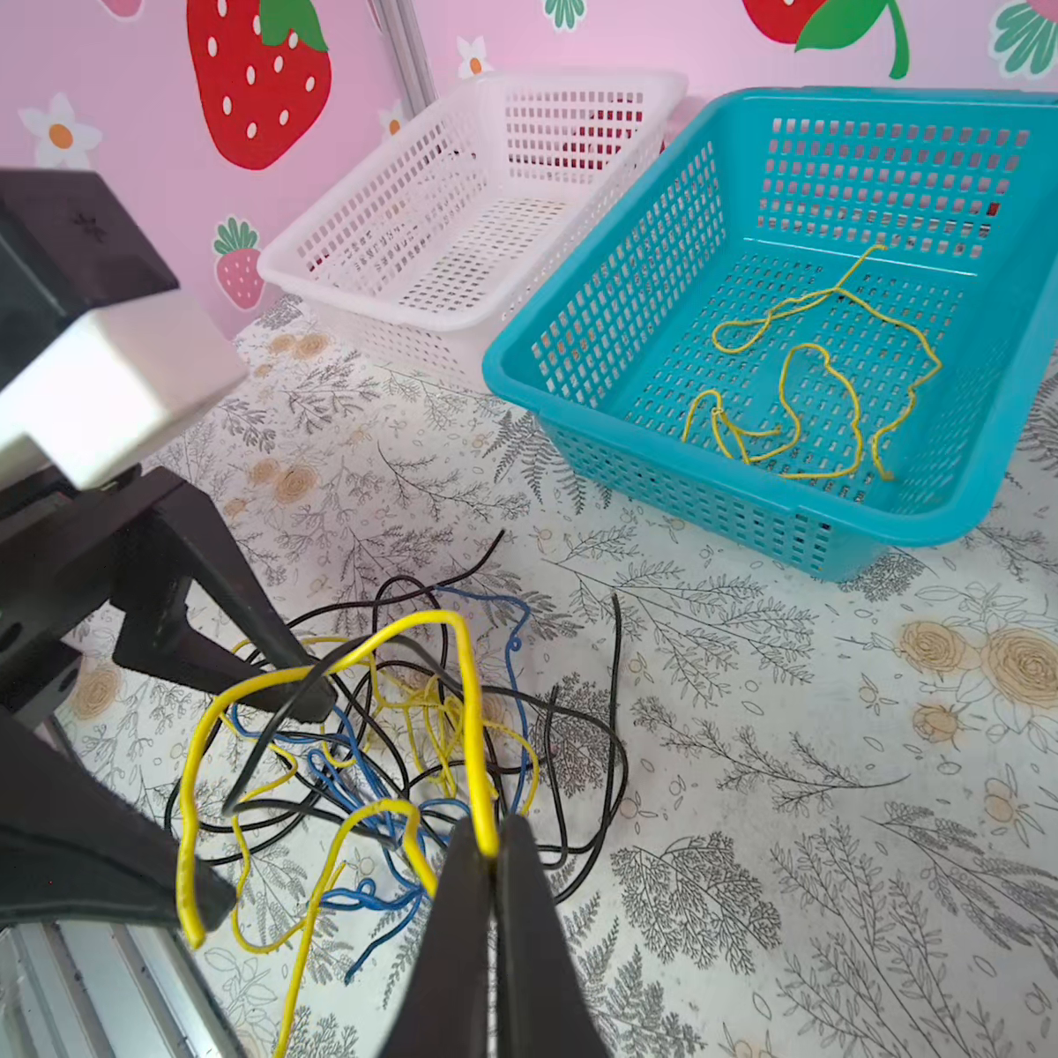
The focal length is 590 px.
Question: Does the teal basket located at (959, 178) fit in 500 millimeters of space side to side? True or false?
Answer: true

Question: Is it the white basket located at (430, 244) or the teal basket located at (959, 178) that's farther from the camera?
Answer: the white basket

